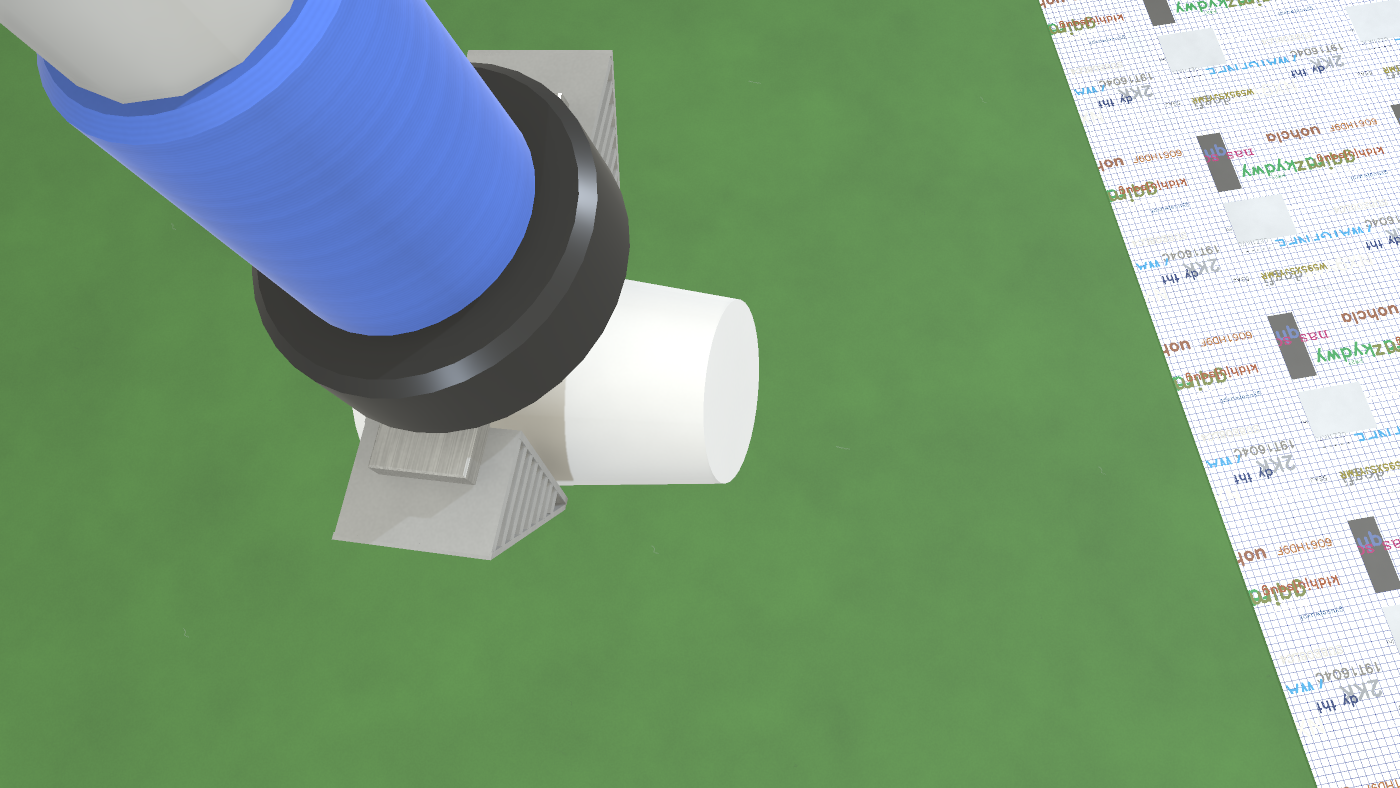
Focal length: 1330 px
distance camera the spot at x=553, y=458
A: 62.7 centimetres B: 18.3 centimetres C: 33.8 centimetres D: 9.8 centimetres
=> C: 33.8 centimetres
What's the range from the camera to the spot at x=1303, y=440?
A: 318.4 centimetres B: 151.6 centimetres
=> B: 151.6 centimetres
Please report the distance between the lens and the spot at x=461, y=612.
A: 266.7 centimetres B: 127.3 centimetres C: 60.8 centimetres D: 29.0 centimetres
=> C: 60.8 centimetres
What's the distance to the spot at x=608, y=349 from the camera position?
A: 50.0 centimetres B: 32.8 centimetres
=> B: 32.8 centimetres
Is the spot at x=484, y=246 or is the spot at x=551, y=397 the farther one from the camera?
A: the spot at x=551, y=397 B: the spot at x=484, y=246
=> A: the spot at x=551, y=397
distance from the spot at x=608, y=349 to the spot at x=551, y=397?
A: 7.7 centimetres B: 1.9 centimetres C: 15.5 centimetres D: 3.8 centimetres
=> B: 1.9 centimetres
